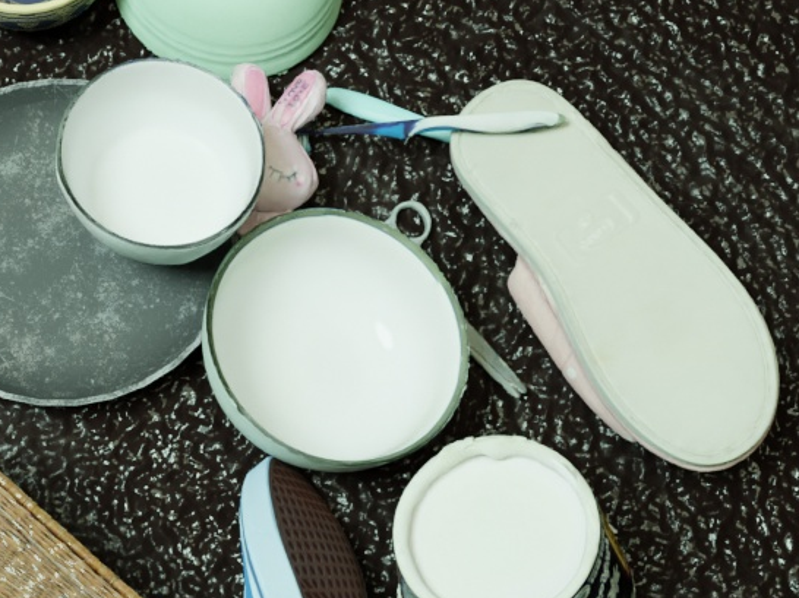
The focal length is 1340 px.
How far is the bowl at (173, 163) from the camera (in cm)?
75.9
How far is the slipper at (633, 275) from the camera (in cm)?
81.6
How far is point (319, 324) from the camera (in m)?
0.732
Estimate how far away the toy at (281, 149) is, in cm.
81.2
